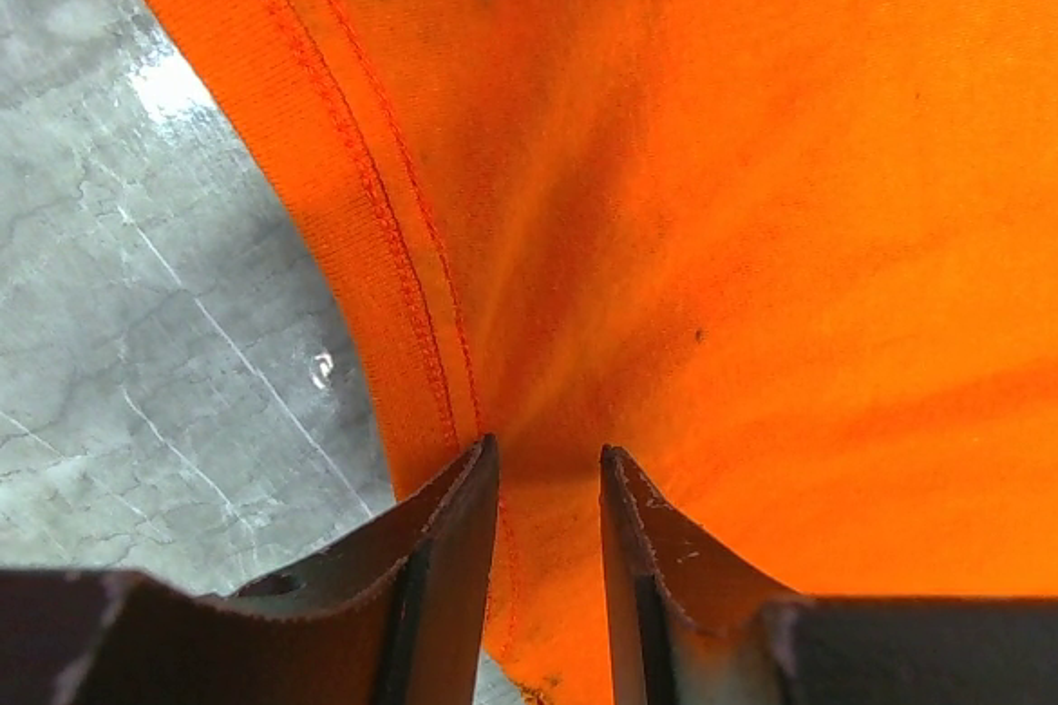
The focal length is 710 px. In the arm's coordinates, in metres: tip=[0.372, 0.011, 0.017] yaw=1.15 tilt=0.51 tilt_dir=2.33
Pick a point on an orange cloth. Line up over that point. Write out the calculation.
Orange cloth: pixel (785, 217)
Going straight down, the gripper lands at: (541, 440)
Gap right in the picture ≈ 0.053 m
Gap up in the picture ≈ 0.047 m
Picture right, in the arm's axes = (cos(yaw), sin(yaw)) = (cos(1.15), sin(1.15)) = (0.408, 0.913)
Picture up, in the arm's axes = (-sin(yaw), cos(yaw)) = (-0.913, 0.408)
Move = gap right × picture right + gap up × picture up = 0.053 × (0.408, 0.913) + 0.047 × (-0.913, 0.408) = (-0.021, 0.068) m
Goal = tip + move = (0.372, 0.011) + (-0.021, 0.068) = (0.351, 0.079) m
Distance to move = √((-0.021)² + 0.068²) = 0.071 m
Lined up before the move (within 0.02 m)? 0.071 ≥ 0.02, so no
